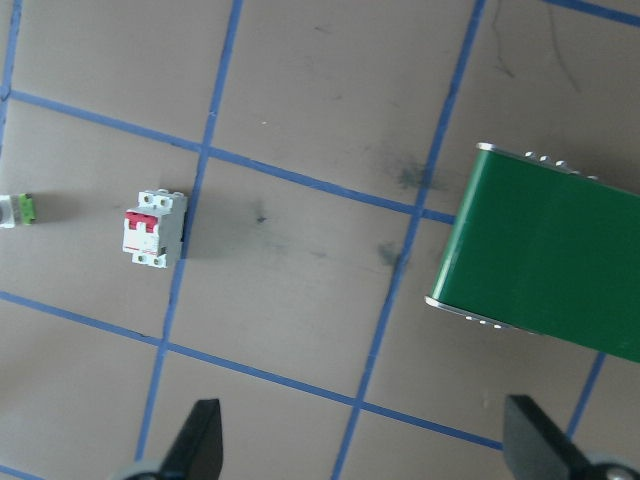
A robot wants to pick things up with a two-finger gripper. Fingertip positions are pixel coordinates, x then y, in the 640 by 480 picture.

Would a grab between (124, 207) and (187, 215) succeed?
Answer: Yes

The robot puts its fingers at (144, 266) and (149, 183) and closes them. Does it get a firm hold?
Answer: Yes

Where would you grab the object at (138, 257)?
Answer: [[155, 270], [158, 187]]

